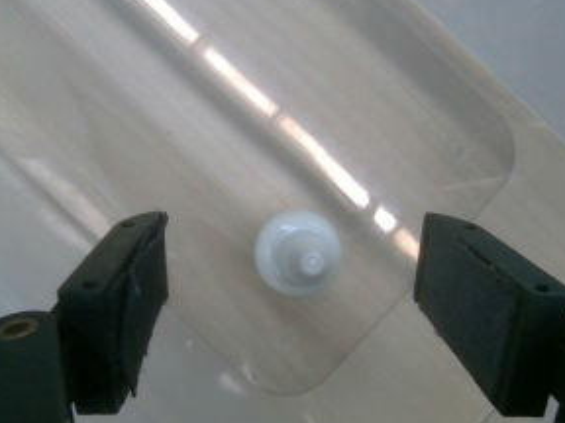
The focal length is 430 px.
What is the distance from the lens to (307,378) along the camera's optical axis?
203 mm

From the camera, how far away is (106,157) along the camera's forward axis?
0.195 meters

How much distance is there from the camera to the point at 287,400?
0.202 meters

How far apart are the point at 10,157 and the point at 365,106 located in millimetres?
170

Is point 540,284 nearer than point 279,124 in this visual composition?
Yes

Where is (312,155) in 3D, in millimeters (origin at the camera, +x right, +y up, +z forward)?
(14, 26, 203)

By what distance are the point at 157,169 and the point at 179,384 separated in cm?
10.2

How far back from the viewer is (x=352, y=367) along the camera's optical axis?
0.671 ft

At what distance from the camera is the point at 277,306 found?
202 mm

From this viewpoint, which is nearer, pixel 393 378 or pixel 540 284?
pixel 540 284

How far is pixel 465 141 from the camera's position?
209mm

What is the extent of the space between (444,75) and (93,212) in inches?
7.04

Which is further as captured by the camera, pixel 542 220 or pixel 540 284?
pixel 542 220

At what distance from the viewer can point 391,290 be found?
0.676ft

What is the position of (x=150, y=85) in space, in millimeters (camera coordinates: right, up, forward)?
(-63, 60, 197)

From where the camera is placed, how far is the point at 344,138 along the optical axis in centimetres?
20.4

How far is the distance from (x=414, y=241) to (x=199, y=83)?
12.7cm

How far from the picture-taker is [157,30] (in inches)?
7.77

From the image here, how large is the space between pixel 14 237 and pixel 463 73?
0.227 metres

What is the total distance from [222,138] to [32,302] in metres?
0.119

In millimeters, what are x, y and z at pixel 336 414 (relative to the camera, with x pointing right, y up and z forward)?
(25, -96, 204)
